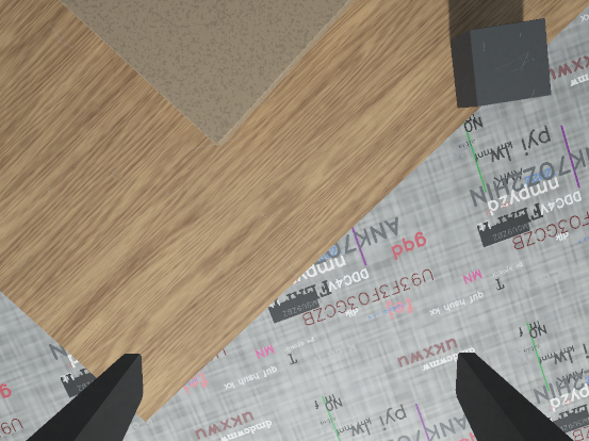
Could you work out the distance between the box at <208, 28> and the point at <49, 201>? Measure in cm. 19.2 cm.
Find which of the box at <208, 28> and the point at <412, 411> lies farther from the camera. The point at <412, 411>.
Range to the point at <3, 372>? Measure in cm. 50.6 cm.
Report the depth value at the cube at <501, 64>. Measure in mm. 414 mm.
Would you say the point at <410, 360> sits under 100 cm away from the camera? Yes.
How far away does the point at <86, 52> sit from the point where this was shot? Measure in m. 0.462 m.
